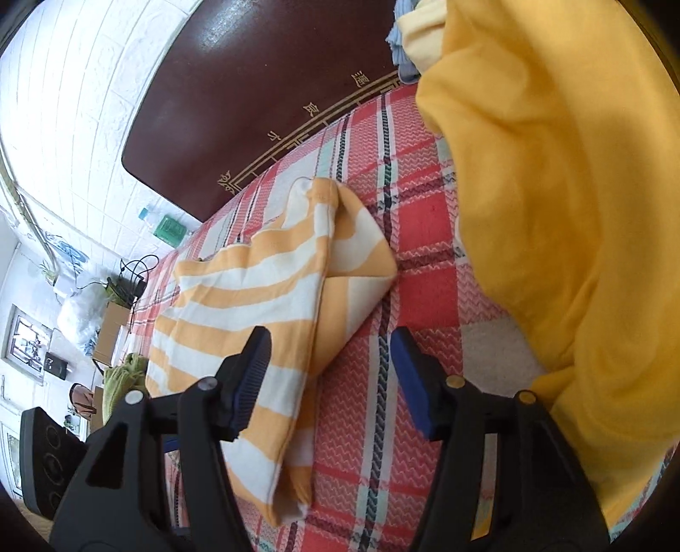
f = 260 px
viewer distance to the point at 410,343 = 10.1 cm
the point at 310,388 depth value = 14.3 cm
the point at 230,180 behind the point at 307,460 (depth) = 30.0 cm
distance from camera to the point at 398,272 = 14.4 cm
